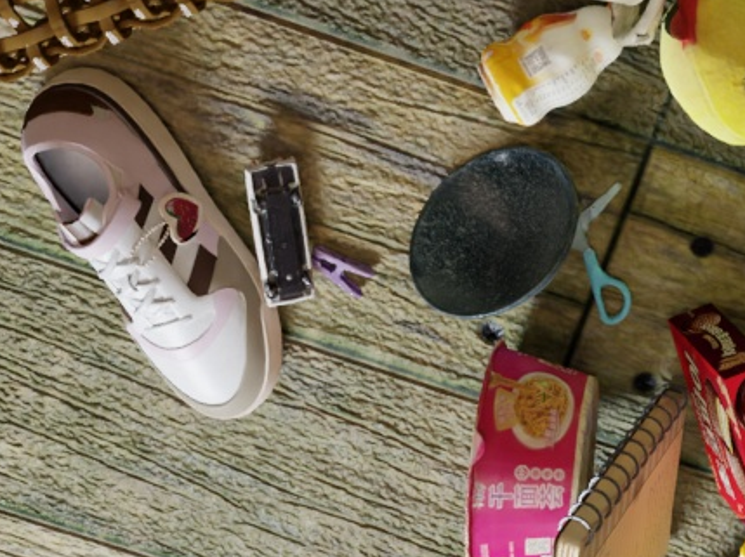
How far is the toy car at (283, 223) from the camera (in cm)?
117.8
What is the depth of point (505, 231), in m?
1.111
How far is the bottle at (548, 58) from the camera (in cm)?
108.8
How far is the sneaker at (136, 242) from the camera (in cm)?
115.6
